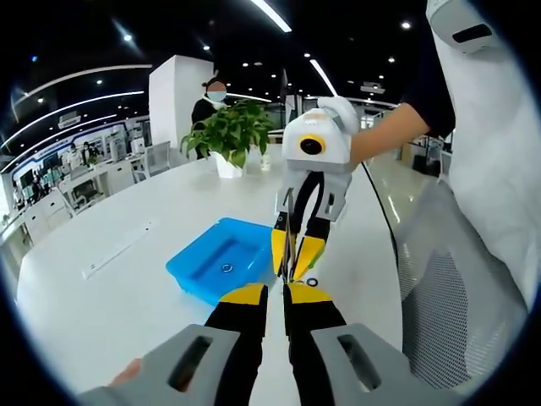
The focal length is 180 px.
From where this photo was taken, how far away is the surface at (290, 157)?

20.2 cm

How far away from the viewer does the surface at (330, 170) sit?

19.7 cm

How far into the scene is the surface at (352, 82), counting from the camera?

413.4 cm

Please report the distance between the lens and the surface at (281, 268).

17.4 cm

